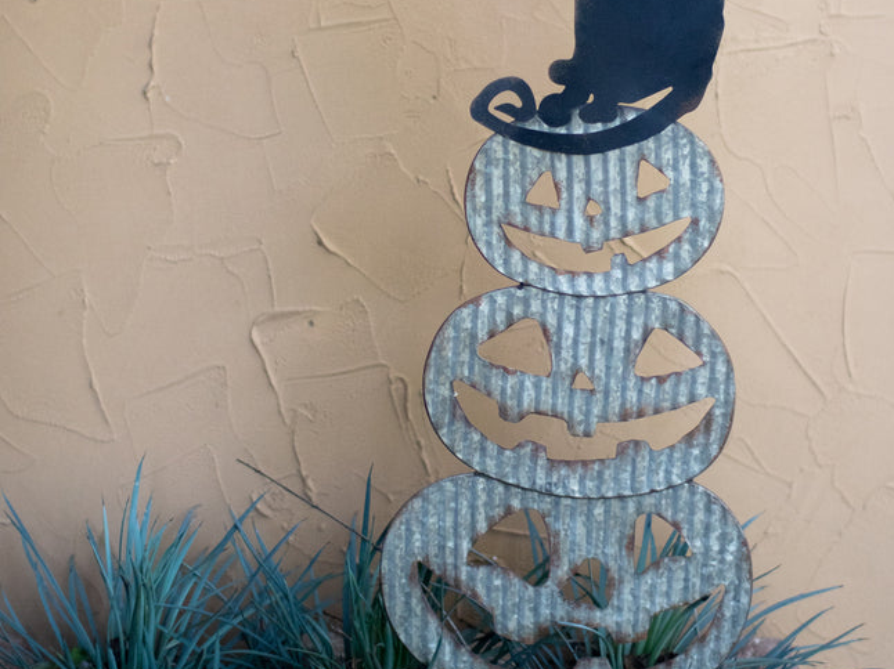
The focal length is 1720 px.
Q1. For this image, determine the depth of the corrugated metal pumpkin @ column 550, row 603.
A1. 139 centimeters

